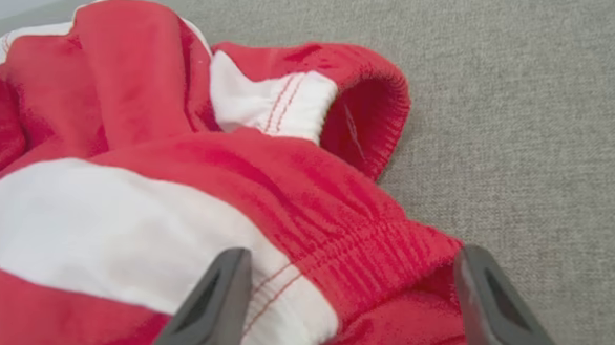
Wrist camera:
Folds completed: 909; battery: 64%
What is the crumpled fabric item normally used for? Wearing as clothing
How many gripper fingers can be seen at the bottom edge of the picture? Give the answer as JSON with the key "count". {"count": 2}
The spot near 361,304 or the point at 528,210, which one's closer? The spot near 361,304.
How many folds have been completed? 909 folds have been completed.
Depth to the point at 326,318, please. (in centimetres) 10.4 cm.
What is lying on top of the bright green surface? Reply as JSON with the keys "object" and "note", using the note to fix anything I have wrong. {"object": "a piece of striped fabric clothing", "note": "The surface is grey, not bright green."}
